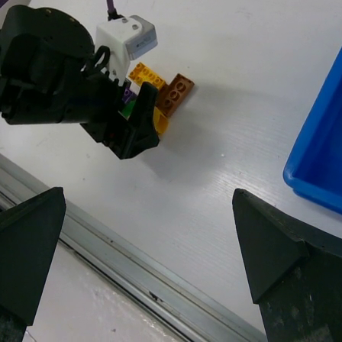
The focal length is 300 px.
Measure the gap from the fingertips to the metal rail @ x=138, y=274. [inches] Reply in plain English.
The Euclidean distance from the gripper fingertips to the metal rail @ x=138, y=274 is 12.4 in.
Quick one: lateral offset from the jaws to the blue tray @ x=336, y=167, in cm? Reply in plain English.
The TCP must translate sideways to align with the blue tray @ x=336, y=167, by 20.7 cm right.
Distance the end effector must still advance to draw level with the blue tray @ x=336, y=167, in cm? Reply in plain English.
Measured along the approach axis, the fingertips are short of the blue tray @ x=336, y=167 by 12.9 cm.
